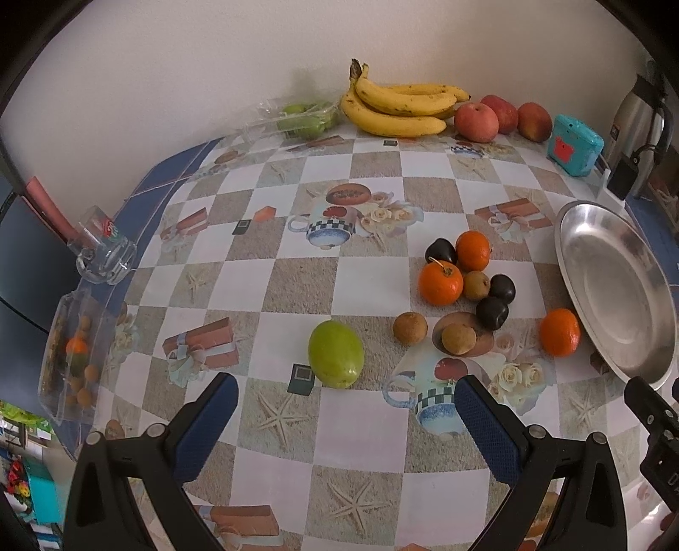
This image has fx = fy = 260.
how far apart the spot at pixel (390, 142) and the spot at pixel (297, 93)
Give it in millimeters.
248 mm
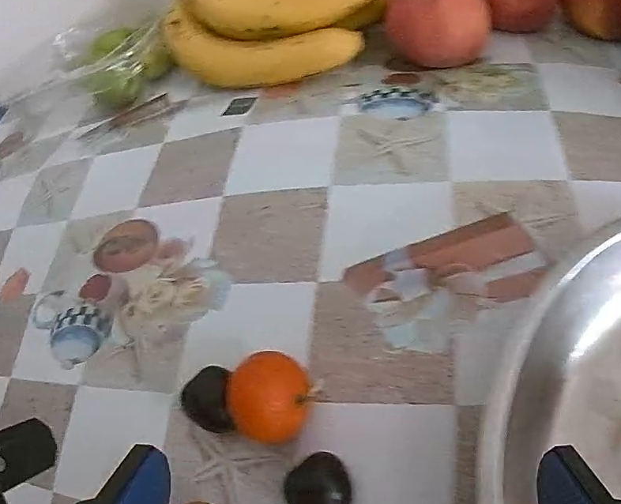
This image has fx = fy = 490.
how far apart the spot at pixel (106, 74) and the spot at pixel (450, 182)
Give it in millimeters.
297 mm
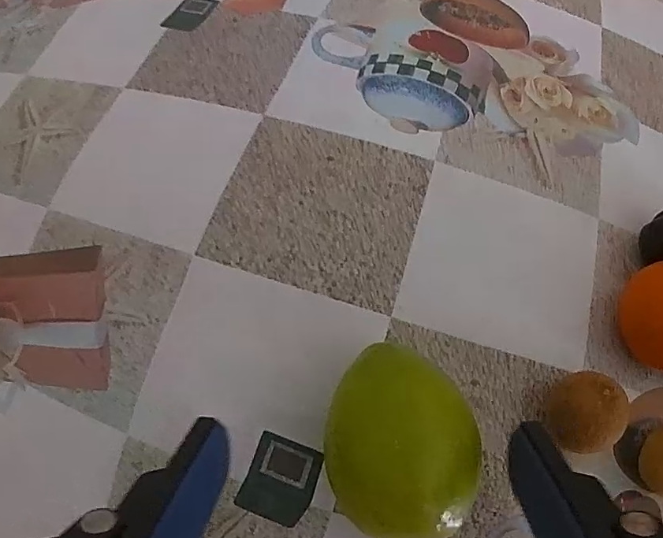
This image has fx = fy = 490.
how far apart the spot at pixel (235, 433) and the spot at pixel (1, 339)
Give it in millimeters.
93 mm
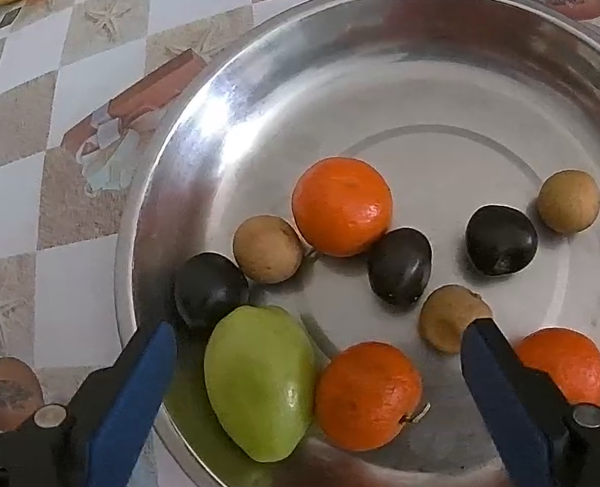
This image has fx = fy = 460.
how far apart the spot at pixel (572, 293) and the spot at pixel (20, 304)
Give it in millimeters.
257 mm
